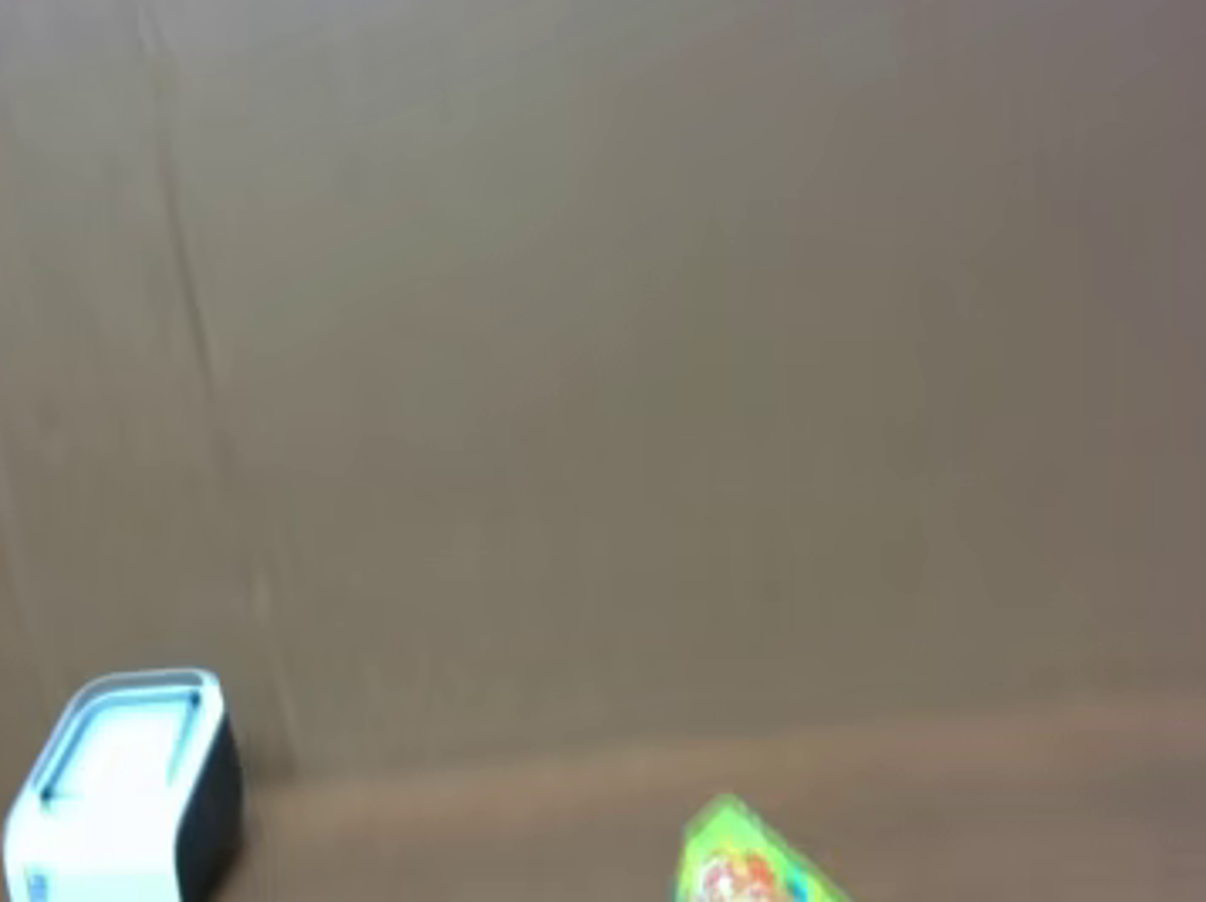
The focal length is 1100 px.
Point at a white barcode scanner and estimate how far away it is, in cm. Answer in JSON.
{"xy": [130, 809], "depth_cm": 52.1}
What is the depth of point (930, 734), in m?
0.593
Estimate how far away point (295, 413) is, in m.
0.611
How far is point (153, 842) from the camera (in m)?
0.506
